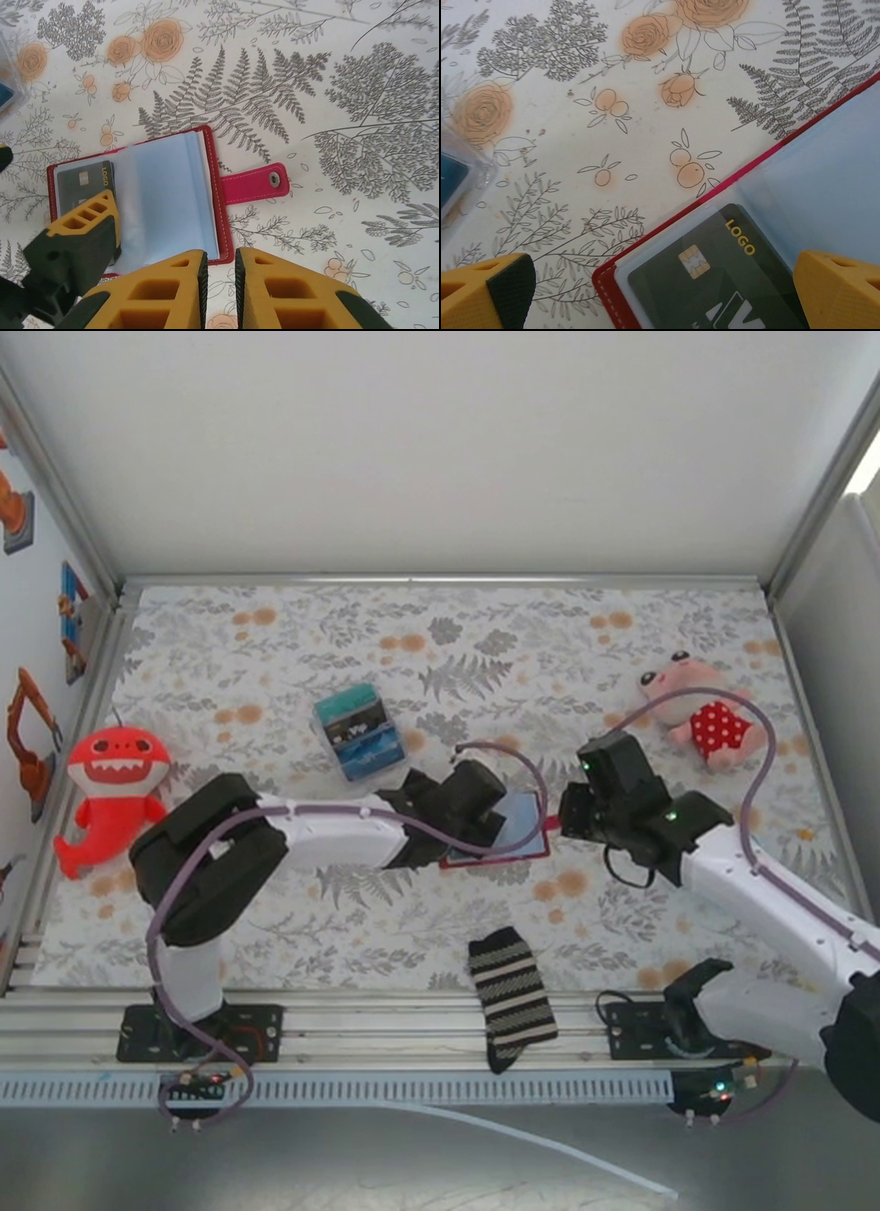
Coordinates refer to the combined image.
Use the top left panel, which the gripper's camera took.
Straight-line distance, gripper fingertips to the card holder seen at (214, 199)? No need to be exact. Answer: 11 cm
